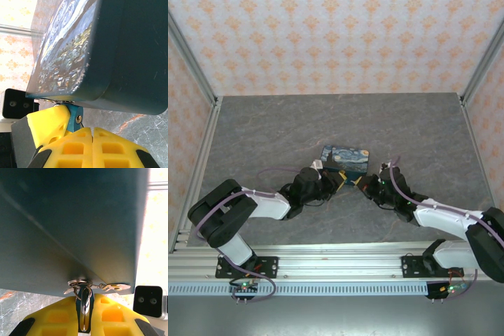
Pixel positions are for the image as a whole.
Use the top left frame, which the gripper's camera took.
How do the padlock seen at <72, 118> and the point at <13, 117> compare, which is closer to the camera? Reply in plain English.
I'd say the padlock seen at <72, 118>.
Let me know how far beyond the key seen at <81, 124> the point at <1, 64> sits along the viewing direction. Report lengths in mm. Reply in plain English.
It's 568 mm farther away.
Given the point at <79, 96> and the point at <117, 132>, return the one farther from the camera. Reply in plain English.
It would be the point at <117, 132>.
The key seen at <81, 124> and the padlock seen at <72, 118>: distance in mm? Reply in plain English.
Around 13 mm.
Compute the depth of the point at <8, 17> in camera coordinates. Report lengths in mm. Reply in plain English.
It's 682 mm away.
